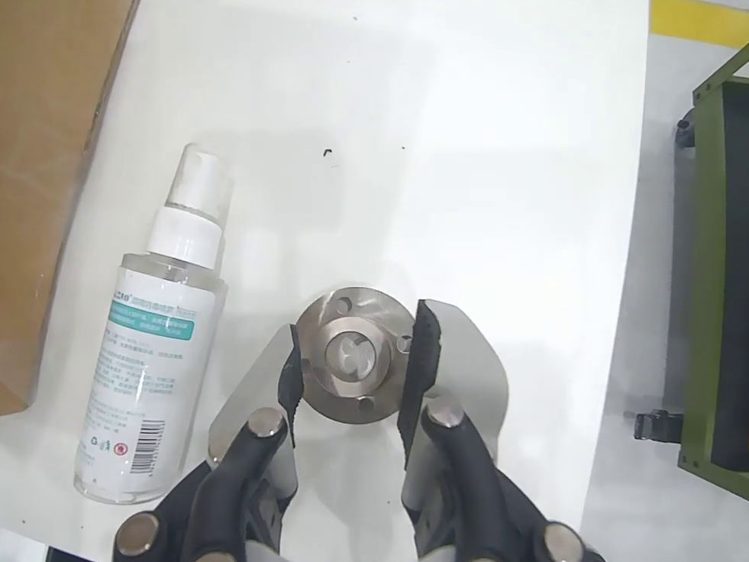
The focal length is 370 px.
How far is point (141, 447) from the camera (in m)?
0.136
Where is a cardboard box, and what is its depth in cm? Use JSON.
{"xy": [1, 166], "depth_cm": 13.1}
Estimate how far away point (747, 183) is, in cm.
58.9
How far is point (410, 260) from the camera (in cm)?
15.3
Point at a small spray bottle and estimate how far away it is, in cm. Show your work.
Pixel: (170, 292)
Endpoints: (117, 502), (205, 151)
Size in pixels = √((205 − 117)² + (502 − 151)²) = 362 px
Actual size ≈ 14.0 cm
Distance from the camera = focal length × actual size ÷ size in pixels = 370 × 14.0 ÷ 362 = 14.3 cm
